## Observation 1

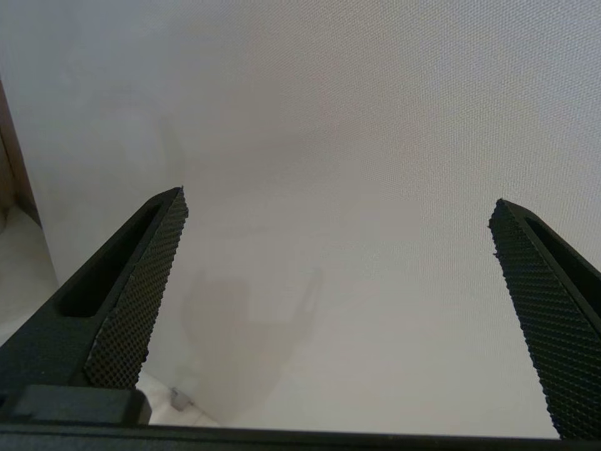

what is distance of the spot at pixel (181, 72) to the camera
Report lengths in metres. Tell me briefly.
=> Estimated at 0.311 m.
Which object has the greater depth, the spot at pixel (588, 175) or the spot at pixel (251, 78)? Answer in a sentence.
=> The spot at pixel (251, 78), it's more distant.
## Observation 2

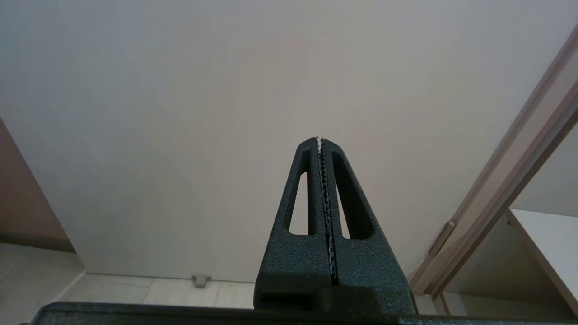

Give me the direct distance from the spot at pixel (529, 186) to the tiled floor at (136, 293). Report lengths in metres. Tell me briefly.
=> Straight line: 0.940 m.
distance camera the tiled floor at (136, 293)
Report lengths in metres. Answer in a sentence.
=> Its depth is about 0.749 m.
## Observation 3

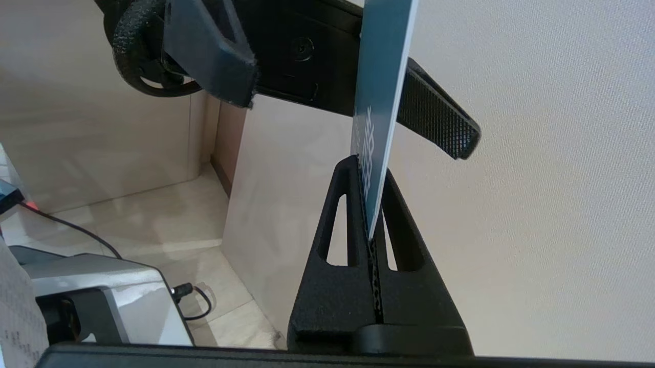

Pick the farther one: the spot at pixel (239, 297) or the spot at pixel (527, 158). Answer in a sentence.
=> The spot at pixel (239, 297) lies farther out.
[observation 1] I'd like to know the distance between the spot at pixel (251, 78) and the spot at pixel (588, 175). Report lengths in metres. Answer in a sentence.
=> It's about 0.218 m.
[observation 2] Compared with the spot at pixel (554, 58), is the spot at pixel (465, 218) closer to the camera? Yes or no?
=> No
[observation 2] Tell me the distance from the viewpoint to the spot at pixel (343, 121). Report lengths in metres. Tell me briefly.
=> Depth: 0.510 m.
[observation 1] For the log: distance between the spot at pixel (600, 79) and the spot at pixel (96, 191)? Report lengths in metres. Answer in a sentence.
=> My estimate is 0.501 m.
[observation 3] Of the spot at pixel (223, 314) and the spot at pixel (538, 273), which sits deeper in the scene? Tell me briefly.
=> The spot at pixel (223, 314).
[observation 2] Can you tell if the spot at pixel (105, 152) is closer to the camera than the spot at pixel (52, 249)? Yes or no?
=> Yes
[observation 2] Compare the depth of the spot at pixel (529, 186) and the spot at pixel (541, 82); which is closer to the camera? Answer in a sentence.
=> I'd say the spot at pixel (541, 82).
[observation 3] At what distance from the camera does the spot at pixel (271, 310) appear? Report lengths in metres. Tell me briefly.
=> 0.804 m from the camera.
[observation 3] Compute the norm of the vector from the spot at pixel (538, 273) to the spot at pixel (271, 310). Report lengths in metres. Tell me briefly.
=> Close to 0.649 m.
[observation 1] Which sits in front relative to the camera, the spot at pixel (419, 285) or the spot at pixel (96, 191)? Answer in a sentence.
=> That's the spot at pixel (419, 285).
